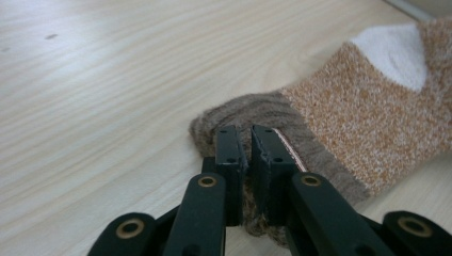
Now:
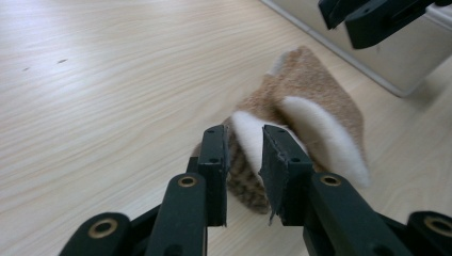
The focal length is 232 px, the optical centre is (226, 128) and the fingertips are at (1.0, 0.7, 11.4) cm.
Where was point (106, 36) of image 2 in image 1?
[104, 1]
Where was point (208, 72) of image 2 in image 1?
[239, 41]
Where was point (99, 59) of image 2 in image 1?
[99, 31]
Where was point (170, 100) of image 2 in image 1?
[194, 82]
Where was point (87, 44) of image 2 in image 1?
[83, 12]
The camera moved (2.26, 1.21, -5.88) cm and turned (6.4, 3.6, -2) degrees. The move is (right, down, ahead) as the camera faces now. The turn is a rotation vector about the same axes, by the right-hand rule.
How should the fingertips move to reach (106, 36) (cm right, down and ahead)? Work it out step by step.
In image 1: (104, 1)
Lens distortion: small
Without the rotation = (104, 1) rotated by (-6.4, -3.6, 2) degrees = (96, 25)
Shift in y = 25 - 36 = -11 px
Pixels from centre = 25 - 128 = -103 px
Depth = (focal length · move down - pixels from centre · move ahead) / shift = (232 · 1.21 - (-103) · (-5.88)) / (-11) = (280.72 - 605.64) / (-11) = -324.92 / (-11) = 29.5 cm
Right of the camera = (x - centre x) · depth / focal length = (106 - 226) · 29.5 / 232 = -15.3 cm
Down from the camera = (y - centre y) · depth / focal length = (36 - 128) · 29.5 / 232 = -11.7 cm
From the fingertips = (right, down, depth) - fingertips = (-15.3, -11.7, 29.5) - (1.0, 0.7, 11.4) = (-16.3, -12.4, 18.1) cm
Would closing now pinch that exact spot? no
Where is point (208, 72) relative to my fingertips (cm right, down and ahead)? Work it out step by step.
In image 1: (239, 41)
Lens distortion: small
Without the rotation = (239, 41) rotated by (-6.4, -3.6, 2) degrees = (227, 70)
Shift in x = 227 - 208 = 19 px
Pixels from centre = 227 - 226 = 1 px
Depth = (focal length · move right - pixels from centre · move ahead) / shift = (232 · 2.26 - 1 · (-5.88)) / 19 = (524.32 - (-5.88)) / 19 = 530.2 / 19 = 27.9 cm
Right of the camera = (x - centre x) · depth / focal length = (208 - 226) · 27.9 / 232 = -2.2 cm
Down from the camera = (y - centre y) · depth / focal length = (72 - 128) · 27.9 / 232 = -6.7 cm
From the fingertips = (right, down, depth) - fingertips = (-2.2, -6.7, 27.9) - (1.0, 0.7, 11.4) = (-3.2, -7.4, 16.5) cm
Would closing now pinch that exact spot? no
